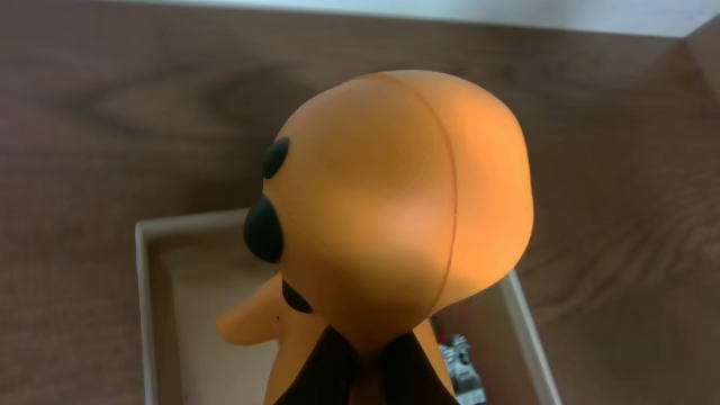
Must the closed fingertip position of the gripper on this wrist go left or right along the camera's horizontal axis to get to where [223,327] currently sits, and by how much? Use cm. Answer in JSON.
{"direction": "left", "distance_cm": 5.3}

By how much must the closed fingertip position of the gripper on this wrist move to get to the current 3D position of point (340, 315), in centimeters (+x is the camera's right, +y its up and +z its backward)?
(-0.4, 1.1, 2.2)

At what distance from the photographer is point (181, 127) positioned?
0.908 ft

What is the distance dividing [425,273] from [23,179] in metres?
0.281

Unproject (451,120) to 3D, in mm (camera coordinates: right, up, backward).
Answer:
(18, 17, -74)

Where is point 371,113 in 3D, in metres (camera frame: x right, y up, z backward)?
(0.002, 0.018, -0.074)

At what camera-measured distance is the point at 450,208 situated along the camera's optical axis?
6.9 cm

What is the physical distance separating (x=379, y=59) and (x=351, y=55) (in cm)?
3.1

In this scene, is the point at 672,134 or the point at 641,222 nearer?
the point at 641,222

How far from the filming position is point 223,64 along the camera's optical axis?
30.8 cm

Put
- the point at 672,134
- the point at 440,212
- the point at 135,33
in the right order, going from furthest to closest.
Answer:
the point at 672,134 > the point at 135,33 > the point at 440,212

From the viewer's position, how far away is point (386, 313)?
71 millimetres

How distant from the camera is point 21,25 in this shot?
26.2cm

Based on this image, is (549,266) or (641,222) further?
(641,222)

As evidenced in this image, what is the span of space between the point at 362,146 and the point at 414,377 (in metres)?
0.043

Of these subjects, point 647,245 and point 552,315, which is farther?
point 647,245

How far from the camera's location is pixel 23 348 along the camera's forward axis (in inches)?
7.95

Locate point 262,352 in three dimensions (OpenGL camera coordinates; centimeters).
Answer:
(-6.6, -9.9, -24.0)

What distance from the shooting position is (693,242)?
446mm

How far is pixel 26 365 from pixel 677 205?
65.0cm

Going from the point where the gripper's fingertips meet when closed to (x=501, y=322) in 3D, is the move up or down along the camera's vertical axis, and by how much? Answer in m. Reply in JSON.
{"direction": "down", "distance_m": 0.036}

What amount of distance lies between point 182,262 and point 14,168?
120 millimetres

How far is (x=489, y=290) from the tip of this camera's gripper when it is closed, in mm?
147

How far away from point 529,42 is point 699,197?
30.9cm

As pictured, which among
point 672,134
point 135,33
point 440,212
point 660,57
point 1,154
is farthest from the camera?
point 660,57

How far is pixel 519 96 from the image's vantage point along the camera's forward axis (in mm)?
431

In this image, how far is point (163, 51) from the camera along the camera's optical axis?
293mm
